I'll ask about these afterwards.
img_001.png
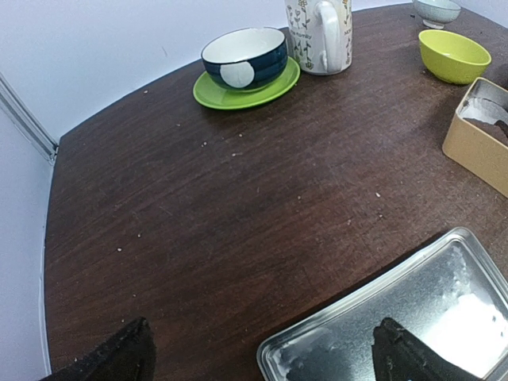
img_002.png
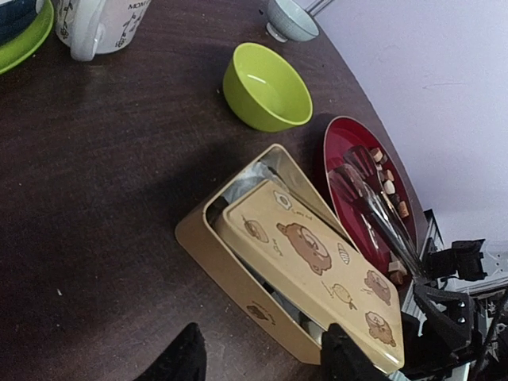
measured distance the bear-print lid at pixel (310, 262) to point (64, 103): 23.4 cm.
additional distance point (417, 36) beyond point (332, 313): 37.4 cm.
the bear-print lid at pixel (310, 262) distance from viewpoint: 19.3 cm.
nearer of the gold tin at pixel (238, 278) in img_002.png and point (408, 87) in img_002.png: The gold tin at pixel (238, 278) in img_002.png.
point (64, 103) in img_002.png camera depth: 16.8 cm.
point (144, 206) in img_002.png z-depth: 19.1 cm.
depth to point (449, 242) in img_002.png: 65.5 cm.
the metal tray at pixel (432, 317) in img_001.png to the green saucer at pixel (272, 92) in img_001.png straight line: 30.1 cm.
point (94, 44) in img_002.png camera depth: 14.6 cm.
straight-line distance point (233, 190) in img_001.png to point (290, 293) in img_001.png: 11.3 cm.
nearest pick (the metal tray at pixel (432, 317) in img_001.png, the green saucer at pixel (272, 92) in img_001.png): The metal tray.
